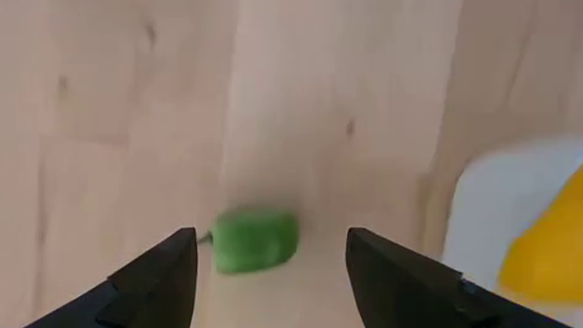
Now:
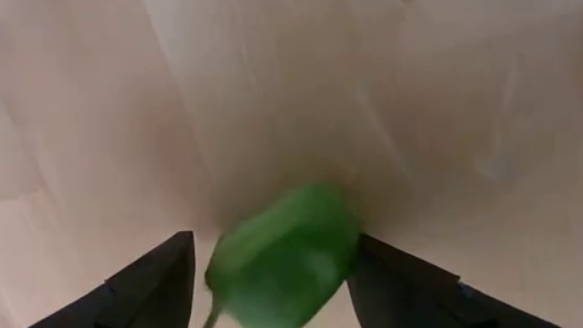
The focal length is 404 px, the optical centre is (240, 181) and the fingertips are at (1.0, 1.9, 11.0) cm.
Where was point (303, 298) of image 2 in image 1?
[254, 258]
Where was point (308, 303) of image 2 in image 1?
[255, 262]
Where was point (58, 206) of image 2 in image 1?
[126, 160]
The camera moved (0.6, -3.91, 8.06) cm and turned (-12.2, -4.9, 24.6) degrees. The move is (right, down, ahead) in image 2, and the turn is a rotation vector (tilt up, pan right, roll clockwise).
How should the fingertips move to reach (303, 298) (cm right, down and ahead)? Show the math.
Match in image 1: (254, 258)
Lens distortion: small
Without the rotation = (254, 258) rotated by (12.2, 4.9, -24.6) degrees = (300, 154)
Shift in y = 154 − 298 = -144 px
Pixels from centre = 154 − 181 = -27 px
Depth = (focal length × move down − pixels from centre × move ahead) ÷ shift = (404 × (-3.91) − (-27) × 8.06) ÷ (-144) = (-1579.64 − (-217.62)) ÷ (-144) = -1362.02 ÷ (-144) = 9.5 cm
Right of the camera = (x − centre x) × depth ÷ focal length = (303 − 240) × 9.5 ÷ 404 = 1.5 cm
Down from the camera = (y − centre y) × depth ÷ focal length = (298 − 181) × 9.5 ÷ 404 = 2.8 cm
From the fingertips = (right, down, depth) − fingertips = (1.5, 2.8, 9.5) − (1.0, 1.9, 11.0) = (0.5, 0.9, -1.5) cm
Would the fingertips close on that exact spot? yes
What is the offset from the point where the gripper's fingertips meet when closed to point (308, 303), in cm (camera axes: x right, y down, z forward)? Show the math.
Match in image 1: (255, 262)
Lens distortion: small
Without the rotation = (255, 262) rotated by (12.2, 4.9, -24.6) degrees = (302, 157)
Shift in y = 157 − 303 = -146 px
Pixels from centre = 157 − 181 = -24 px
Depth = (focal length × move down − pixels from centre × move ahead) ÷ shift = (404 × (-3.91) − (-24) × 8.06) ÷ (-146) = (-1579.64 − (-193.44)) ÷ (-146) = -1386.2 ÷ (-146) = 9.5 cm
Right of the camera = (x − centre x) × depth ÷ focal length = (308 − 240) × 9.5 ÷ 404 = 1.6 cm
Down from the camera = (y − centre y) × depth ÷ focal length = (303 − 181) × 9.5 ÷ 404 = 2.9 cm
From the fingertips = (right, down, depth) − fingertips = (1.6, 2.9, 9.5) − (1.0, 1.9, 11.0) = (0.6, 1.0, -1.5) cm
Would the fingertips close on that exact spot? yes
